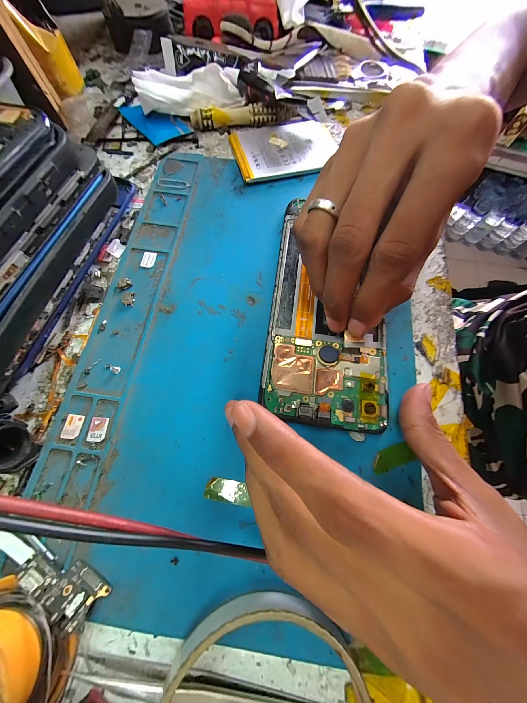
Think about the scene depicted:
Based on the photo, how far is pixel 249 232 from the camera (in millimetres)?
169

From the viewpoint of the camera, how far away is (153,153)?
192 millimetres

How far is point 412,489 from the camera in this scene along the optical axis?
0.116m

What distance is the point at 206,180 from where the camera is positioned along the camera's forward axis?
0.182 m

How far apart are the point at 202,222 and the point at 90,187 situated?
6.7 cm

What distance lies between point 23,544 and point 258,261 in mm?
195

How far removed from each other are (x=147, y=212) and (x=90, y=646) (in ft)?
0.792

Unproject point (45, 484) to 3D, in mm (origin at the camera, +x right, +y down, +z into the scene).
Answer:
(-110, 67, 113)

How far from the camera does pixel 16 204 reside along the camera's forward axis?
0.326 feet

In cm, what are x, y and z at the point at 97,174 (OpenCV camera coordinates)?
(-9.8, -10.4, 13.3)

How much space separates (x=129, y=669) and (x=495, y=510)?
16.2cm

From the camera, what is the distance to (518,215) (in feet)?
3.532

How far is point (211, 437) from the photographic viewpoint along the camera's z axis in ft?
0.405

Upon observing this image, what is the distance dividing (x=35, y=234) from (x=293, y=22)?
33.8 cm

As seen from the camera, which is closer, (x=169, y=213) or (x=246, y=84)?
(x=169, y=213)

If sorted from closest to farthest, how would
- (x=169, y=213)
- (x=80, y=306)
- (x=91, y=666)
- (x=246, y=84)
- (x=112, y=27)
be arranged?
(x=91, y=666) < (x=80, y=306) < (x=169, y=213) < (x=246, y=84) < (x=112, y=27)

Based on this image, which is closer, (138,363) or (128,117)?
(138,363)

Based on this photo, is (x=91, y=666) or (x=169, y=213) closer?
(x=91, y=666)

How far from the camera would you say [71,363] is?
13.4cm

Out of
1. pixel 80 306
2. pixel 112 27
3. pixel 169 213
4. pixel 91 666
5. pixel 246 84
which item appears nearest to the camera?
pixel 91 666

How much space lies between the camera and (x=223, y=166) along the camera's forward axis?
0.187 metres

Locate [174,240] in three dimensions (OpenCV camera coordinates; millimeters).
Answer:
(-64, -80, 163)

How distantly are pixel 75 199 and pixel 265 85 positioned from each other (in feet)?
0.607
